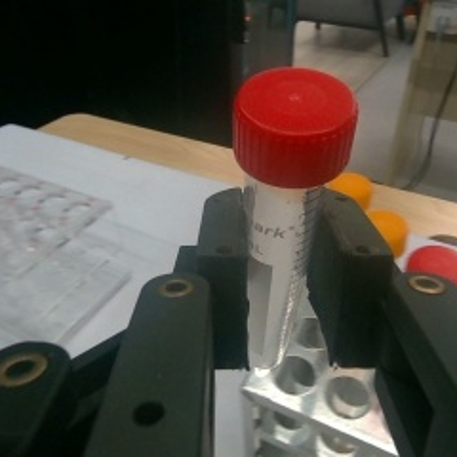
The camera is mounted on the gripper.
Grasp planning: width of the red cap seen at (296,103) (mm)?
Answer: 20 millimeters
